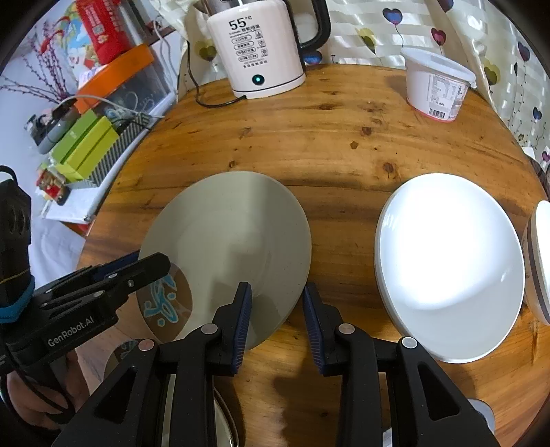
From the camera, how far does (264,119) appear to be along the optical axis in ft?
0.886

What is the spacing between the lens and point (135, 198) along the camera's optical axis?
26.4 centimetres

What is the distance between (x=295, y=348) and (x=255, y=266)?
6.6cm

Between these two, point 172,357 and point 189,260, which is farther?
point 189,260

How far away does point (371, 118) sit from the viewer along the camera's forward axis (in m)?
0.227

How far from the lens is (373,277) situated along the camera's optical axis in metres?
0.143

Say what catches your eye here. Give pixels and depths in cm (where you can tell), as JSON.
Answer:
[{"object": "white plate", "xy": [447, 261]}, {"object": "grey plate", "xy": [226, 234], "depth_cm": 15.6}]

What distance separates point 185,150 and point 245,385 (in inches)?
12.07

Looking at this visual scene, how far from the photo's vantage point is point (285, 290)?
0.121 m

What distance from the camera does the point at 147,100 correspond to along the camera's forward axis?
455 millimetres

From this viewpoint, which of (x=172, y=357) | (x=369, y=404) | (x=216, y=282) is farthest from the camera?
(x=216, y=282)

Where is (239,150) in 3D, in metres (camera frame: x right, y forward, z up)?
(-0.044, 0.248, 0.105)

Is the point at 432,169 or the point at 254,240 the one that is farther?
the point at 432,169

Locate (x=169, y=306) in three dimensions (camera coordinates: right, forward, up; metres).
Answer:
(-0.080, 0.140, -0.055)

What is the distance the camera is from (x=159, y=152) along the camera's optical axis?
0.309 metres

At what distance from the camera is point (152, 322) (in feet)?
0.428

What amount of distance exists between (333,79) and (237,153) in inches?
9.85

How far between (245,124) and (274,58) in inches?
5.07
